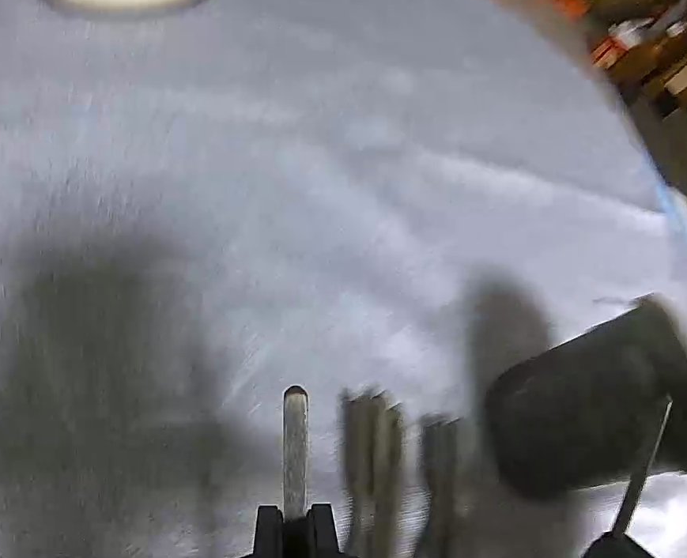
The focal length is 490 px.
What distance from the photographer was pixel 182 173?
9.14 inches

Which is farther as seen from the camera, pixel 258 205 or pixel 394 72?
pixel 394 72

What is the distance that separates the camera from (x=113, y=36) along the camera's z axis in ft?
0.87

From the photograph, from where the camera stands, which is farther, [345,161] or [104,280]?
[345,161]

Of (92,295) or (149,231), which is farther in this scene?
(149,231)

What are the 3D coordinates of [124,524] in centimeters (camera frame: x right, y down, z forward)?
(-8.0, 8.7, 14.8)

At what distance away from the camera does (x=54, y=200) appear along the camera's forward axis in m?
0.20

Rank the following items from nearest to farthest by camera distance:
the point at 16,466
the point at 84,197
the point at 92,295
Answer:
1. the point at 16,466
2. the point at 92,295
3. the point at 84,197

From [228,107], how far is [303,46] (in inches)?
3.95

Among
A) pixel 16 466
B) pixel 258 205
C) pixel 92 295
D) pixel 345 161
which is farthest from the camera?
pixel 345 161

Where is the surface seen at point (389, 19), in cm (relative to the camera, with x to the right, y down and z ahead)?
(4.7, -24.3, 40.2)

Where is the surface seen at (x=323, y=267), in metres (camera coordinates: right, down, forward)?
(-0.009, -0.006, 0.238)

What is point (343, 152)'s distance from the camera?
28.4 cm

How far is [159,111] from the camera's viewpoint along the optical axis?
0.25m

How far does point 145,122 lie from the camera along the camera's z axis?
0.24m

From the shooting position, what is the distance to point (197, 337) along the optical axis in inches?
7.70

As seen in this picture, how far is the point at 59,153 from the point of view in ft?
0.69

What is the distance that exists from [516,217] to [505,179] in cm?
3.5

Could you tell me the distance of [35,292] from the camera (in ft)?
0.57

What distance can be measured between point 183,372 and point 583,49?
3662mm

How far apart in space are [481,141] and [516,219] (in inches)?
2.81

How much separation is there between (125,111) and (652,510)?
42.2 cm

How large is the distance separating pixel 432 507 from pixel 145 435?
0.429 ft
